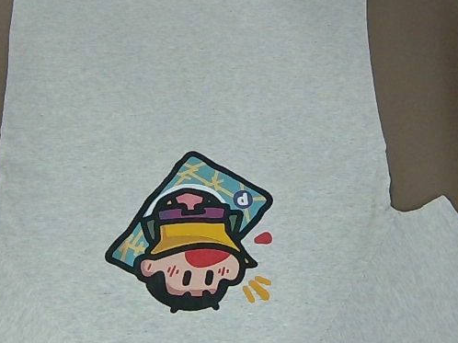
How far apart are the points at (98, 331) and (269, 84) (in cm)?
40.6
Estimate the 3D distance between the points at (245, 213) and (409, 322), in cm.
24.8
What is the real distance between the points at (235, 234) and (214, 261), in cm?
4.6
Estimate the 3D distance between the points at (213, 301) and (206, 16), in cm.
42.7
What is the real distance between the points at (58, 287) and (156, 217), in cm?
14.8
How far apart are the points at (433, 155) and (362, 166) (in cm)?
10.4
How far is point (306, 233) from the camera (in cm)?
83.1
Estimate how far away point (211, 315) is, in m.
0.782
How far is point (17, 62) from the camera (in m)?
0.918
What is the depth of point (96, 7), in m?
0.963
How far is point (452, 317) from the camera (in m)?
0.792
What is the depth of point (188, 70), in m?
0.930
